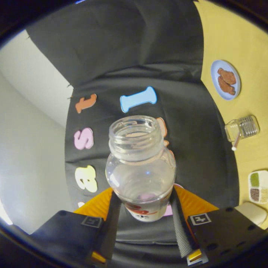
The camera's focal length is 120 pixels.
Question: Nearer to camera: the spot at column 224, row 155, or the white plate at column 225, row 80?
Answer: The white plate at column 225, row 80.

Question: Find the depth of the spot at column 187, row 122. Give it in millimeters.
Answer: ~709 millimetres.

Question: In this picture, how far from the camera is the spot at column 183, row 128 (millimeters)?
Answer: ~703 millimetres.

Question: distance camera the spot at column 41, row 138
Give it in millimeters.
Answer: ~1736 millimetres.

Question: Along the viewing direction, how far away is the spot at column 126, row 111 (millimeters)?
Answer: ~921 millimetres.

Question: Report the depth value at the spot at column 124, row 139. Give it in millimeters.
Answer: ~79 millimetres.

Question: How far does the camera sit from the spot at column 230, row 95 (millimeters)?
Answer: ~373 millimetres.

